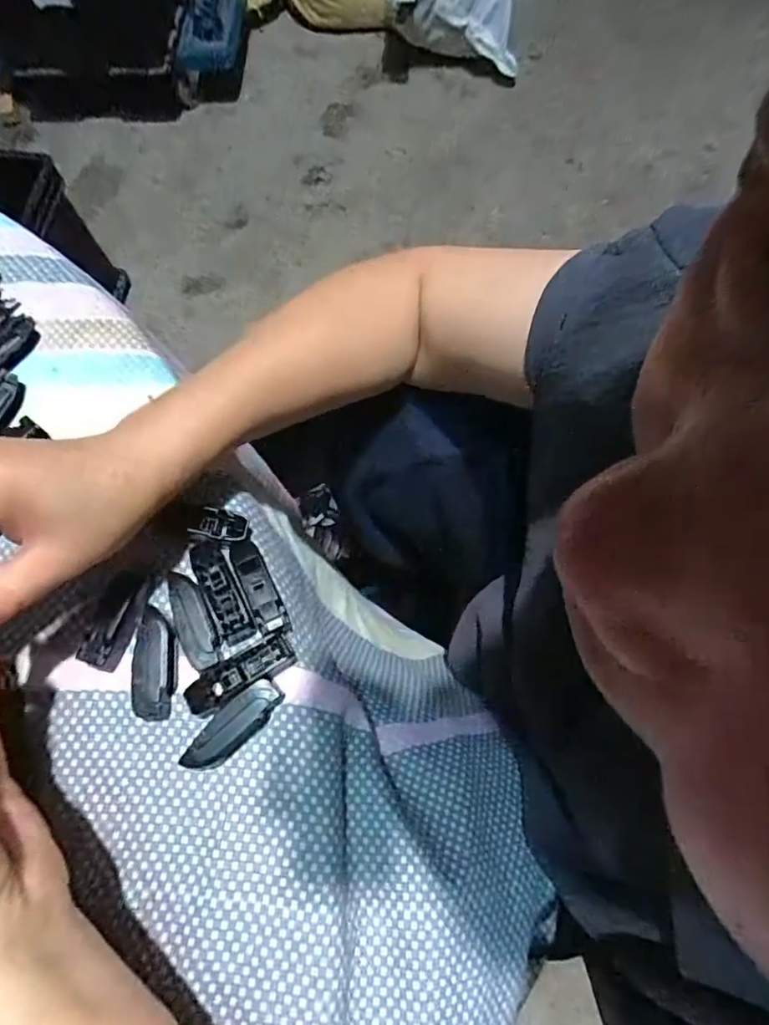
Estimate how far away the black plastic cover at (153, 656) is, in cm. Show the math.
Opposite edges: (153, 606), (149, 722)
Physical span ≈ 5.9 cm
Apparent span = √((153 − 149)² + (722 − 606)²) = 116 px
Focal length ≈ 560 px
Depth = focal length × physical span / apparent span = 560 × 5.9 / 116 = 28.5 cm
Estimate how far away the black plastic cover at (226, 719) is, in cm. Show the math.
Opposite edges: (184, 767), (276, 684)
Physical span ≈ 6.1 cm
Apparent span = √((276 − 184)² + (767 − 684)²) = 124 px
Depth = focal length × physical span / apparent span = 560 × 6.1 / 124 = 27.5 cm
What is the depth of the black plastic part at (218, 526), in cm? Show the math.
Opposite edges: (188, 520), (250, 530)
Physical span ≈ 3.5 cm
Apparent span = √((250 − 188)² + (530 − 520)²) = 63 px
Depth = focal length × physical span / apparent span = 560 × 3.5 / 63 = 31.1 cm
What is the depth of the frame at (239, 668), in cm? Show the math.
Opposite edges: (187, 704), (292, 645)
Physical span ≈ 6.2 cm
Apparent span = √((292 − 187)² + (704 − 645)²) = 120 px
Depth = focal length × physical span / apparent span = 560 × 6.2 / 120 = 28.9 cm
